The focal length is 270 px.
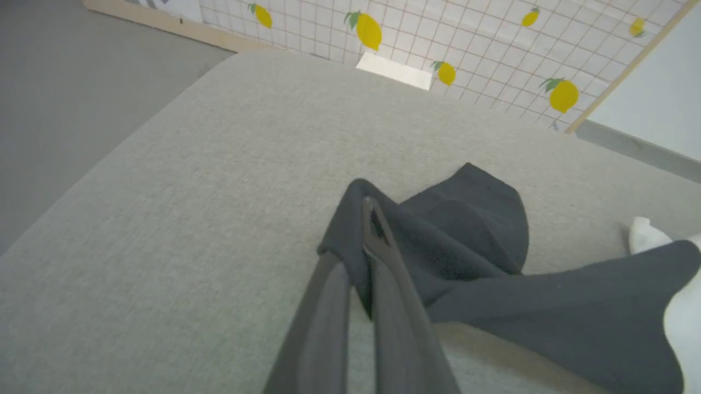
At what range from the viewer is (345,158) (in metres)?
0.260

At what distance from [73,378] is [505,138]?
0.419 metres

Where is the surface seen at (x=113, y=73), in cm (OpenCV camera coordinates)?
(-77.3, -37.7, 85.2)

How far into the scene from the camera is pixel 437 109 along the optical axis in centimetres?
33.5

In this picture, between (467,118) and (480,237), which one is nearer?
(480,237)

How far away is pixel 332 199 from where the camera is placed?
23.0cm

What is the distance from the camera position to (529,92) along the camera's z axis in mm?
777

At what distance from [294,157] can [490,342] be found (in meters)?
0.211

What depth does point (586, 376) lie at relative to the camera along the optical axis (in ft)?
0.569

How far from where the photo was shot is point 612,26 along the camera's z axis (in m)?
0.601

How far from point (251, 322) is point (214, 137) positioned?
0.179 meters

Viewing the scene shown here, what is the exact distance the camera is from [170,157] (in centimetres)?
24.2

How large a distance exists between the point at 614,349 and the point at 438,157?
201 mm

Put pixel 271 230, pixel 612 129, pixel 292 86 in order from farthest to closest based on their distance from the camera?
pixel 612 129 > pixel 292 86 > pixel 271 230

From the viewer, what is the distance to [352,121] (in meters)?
0.297

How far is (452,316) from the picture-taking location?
0.586 ft

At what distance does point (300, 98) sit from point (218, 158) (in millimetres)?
122

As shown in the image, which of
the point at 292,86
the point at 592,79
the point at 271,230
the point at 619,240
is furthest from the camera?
the point at 592,79

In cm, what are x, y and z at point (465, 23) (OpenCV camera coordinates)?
(30.5, -43.4, 69.7)

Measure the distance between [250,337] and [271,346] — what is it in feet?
0.046

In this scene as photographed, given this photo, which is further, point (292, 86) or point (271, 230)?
point (292, 86)

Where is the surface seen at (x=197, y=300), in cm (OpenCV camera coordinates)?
(-9.8, 7.3, 17.2)
